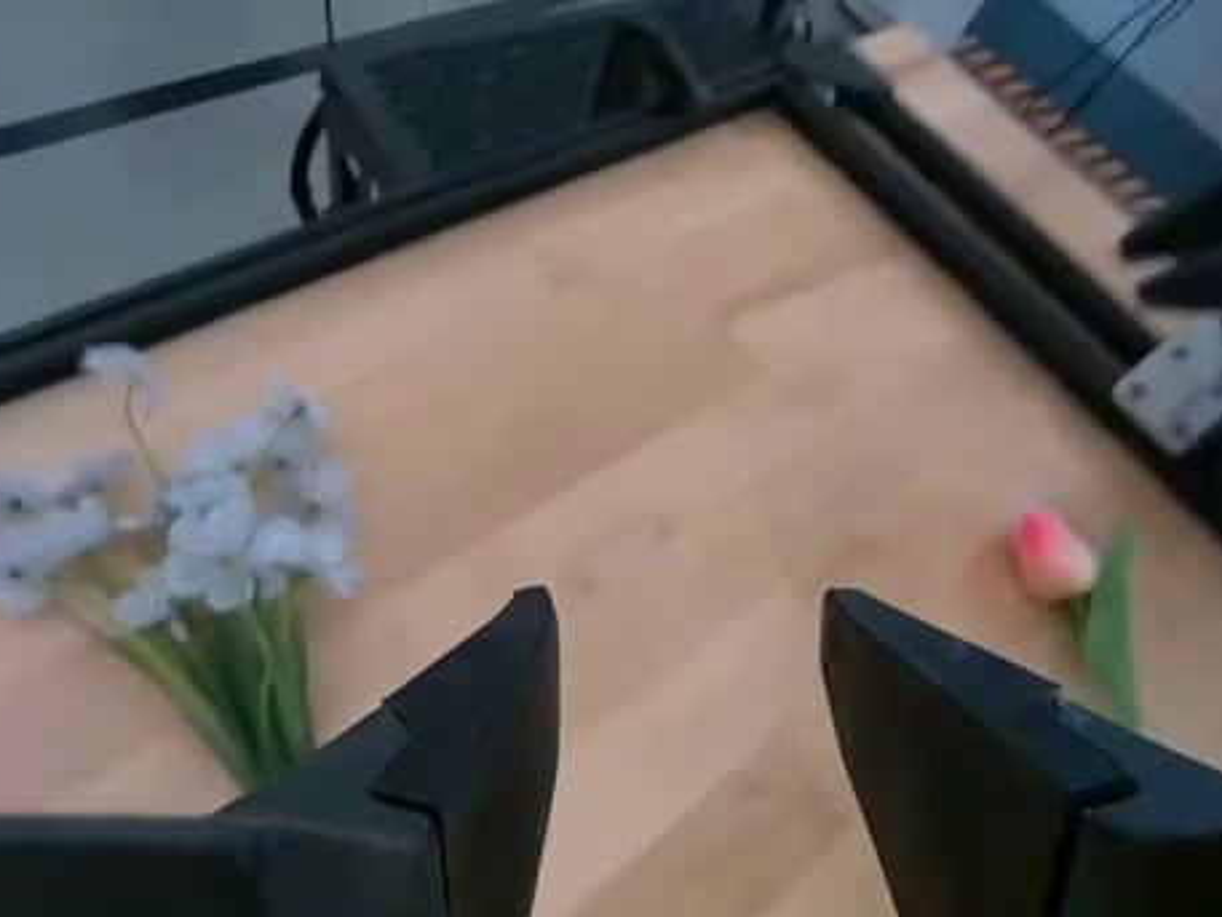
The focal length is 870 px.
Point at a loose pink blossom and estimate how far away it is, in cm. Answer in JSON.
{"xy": [1052, 557], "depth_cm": 41.3}
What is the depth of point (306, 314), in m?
0.417
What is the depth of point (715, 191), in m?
0.523
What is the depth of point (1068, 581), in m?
0.412
